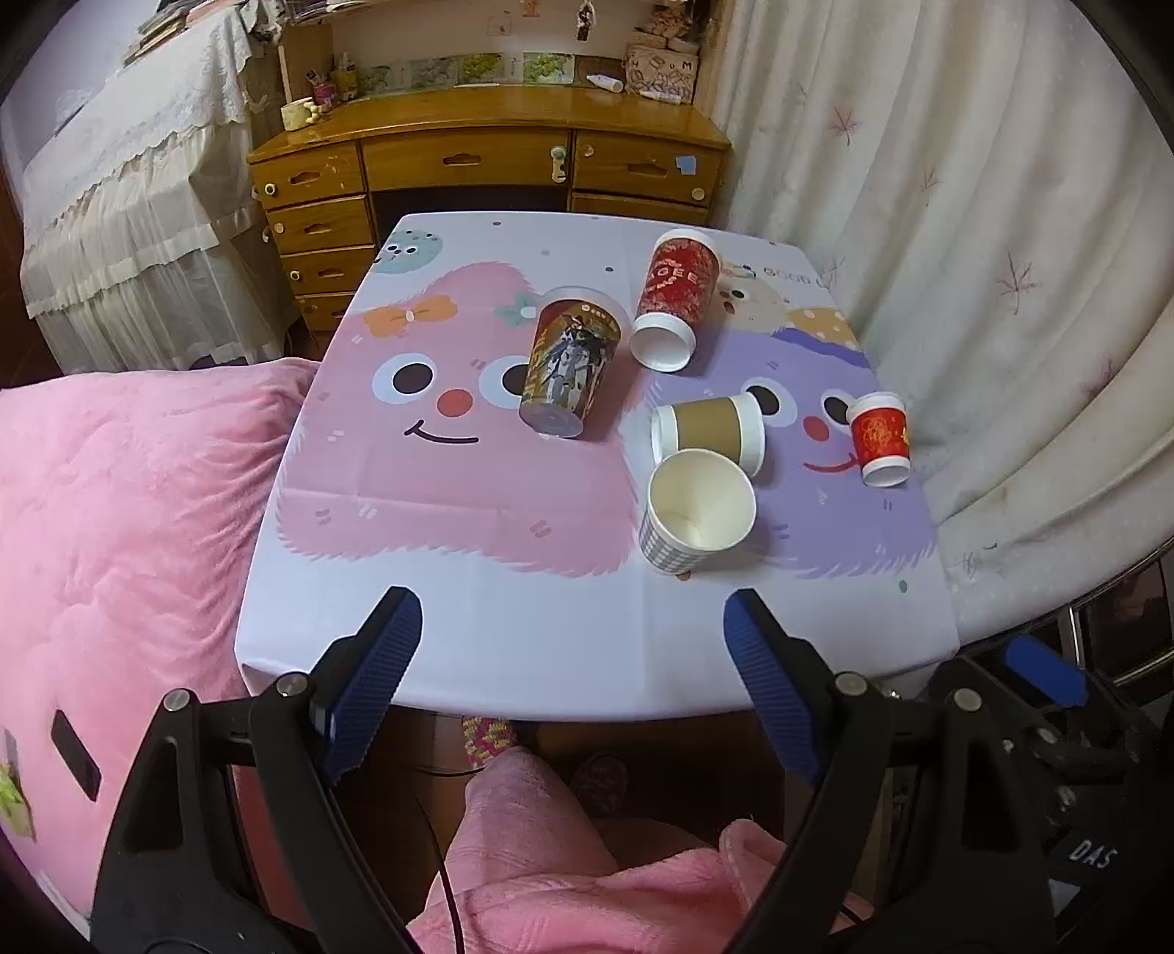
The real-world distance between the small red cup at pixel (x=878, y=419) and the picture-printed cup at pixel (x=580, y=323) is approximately 30.8 cm.
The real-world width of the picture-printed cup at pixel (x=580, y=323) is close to 6.6 cm.
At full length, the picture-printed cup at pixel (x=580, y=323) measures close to 13.5 cm.
